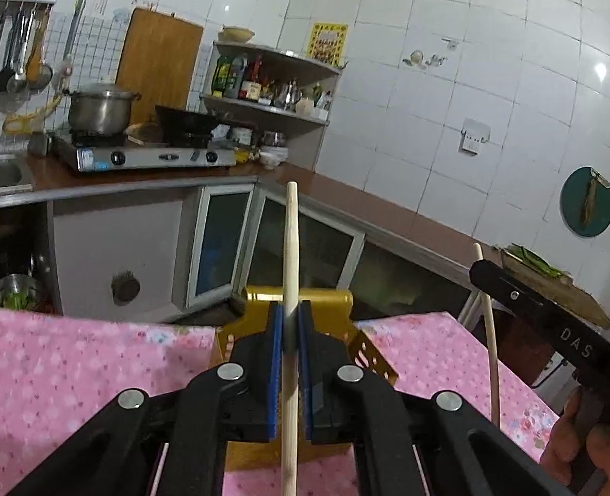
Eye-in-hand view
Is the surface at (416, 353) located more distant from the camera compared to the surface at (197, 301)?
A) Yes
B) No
B)
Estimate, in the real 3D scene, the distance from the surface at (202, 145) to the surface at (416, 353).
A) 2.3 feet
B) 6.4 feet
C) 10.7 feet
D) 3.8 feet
D)
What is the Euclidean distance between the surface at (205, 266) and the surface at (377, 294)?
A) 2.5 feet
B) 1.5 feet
A)
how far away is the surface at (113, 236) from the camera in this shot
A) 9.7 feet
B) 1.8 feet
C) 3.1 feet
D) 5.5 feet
C)
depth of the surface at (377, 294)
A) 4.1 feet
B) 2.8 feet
A)
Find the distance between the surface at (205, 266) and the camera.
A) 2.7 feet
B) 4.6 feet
B)
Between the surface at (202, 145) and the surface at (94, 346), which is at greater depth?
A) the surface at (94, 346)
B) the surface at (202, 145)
B)
